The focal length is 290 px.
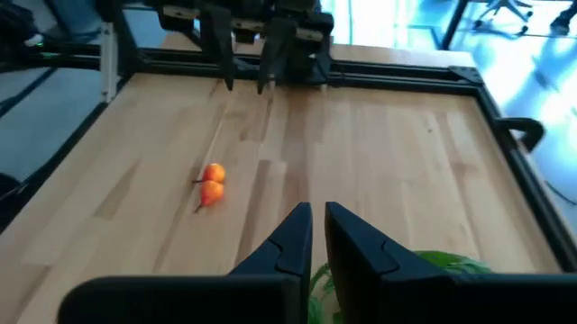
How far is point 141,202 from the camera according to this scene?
41.8 centimetres

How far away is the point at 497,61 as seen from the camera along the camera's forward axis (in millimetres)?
2357

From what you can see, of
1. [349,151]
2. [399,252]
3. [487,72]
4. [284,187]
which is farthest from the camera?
[487,72]

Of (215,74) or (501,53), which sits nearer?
(215,74)

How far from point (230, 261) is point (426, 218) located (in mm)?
273

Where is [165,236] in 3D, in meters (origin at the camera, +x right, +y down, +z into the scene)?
(-0.171, 0.098, 0.384)

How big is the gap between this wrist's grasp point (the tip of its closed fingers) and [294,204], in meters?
0.32

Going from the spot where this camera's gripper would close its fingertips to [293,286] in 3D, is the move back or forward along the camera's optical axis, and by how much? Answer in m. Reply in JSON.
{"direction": "back", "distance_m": 0.068}

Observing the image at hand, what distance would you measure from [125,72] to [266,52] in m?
0.46

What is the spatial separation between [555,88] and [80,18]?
148.25 inches

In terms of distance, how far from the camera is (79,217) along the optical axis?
39.9 cm

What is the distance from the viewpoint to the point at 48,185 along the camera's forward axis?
1.421ft

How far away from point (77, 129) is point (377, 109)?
0.55m

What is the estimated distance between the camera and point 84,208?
0.41 m

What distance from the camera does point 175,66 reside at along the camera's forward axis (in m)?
0.63

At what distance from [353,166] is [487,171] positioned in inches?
8.50

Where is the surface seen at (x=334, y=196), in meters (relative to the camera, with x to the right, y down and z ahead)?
(0.059, 0.051, 0.430)

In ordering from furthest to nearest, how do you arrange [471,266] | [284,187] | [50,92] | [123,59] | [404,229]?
[50,92], [123,59], [284,187], [404,229], [471,266]

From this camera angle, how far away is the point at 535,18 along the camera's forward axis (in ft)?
9.28

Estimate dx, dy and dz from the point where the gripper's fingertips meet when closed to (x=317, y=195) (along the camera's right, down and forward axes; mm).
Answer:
(24, 31, 322)

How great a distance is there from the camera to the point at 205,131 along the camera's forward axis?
1.695 feet

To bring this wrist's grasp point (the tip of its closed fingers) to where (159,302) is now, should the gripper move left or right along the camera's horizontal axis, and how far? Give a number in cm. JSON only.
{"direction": "left", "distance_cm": 2.7}

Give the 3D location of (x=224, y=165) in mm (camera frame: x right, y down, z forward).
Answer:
(-111, 5, 467)

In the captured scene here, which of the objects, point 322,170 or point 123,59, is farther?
point 123,59

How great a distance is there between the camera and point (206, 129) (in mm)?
520

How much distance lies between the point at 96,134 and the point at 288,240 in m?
0.56

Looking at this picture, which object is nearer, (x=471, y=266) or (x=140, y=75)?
(x=471, y=266)
